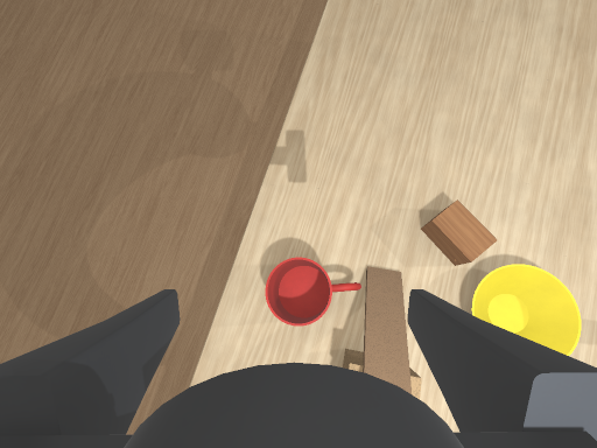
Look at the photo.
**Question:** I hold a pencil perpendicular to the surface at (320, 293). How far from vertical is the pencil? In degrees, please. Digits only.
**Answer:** 0

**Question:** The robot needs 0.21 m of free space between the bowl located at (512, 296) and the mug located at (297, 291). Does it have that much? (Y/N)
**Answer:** N

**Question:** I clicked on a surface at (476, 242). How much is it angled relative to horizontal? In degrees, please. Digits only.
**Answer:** 0

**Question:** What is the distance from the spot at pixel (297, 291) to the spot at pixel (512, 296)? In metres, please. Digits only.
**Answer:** 0.31

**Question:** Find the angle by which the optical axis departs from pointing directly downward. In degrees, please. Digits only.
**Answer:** 14

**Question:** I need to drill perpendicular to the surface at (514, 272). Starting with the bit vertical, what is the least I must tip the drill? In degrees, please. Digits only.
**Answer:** 48

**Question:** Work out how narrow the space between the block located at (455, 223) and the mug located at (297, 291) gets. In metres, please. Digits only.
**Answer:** 0.13

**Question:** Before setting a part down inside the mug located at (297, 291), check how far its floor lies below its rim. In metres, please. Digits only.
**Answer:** 0.09

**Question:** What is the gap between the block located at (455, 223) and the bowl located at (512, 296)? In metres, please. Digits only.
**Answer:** 0.03

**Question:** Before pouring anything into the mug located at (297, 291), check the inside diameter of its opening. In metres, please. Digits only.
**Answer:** 0.08

